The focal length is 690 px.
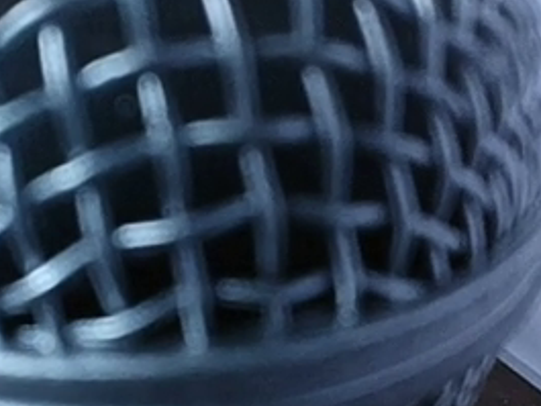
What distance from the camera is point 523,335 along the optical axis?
0.747m

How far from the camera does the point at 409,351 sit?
4.8 centimetres

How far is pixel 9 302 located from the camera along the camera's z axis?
1.62 inches

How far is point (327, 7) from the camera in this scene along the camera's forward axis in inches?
1.69

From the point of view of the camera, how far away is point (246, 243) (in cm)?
4.3

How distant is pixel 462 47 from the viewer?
1.88 inches

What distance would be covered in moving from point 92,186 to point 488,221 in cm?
3.0

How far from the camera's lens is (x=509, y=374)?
71.7cm

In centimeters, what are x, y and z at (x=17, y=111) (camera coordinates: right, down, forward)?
(-1.5, -0.6, 3.9)

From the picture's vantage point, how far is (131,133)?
40 mm

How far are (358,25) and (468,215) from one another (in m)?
0.017

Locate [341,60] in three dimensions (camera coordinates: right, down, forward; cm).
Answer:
(0.5, -0.9, 4.3)

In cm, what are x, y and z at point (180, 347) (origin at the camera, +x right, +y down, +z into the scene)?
(-0.6, 0.9, 4.2)

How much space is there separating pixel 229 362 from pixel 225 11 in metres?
0.022

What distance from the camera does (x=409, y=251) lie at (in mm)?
48
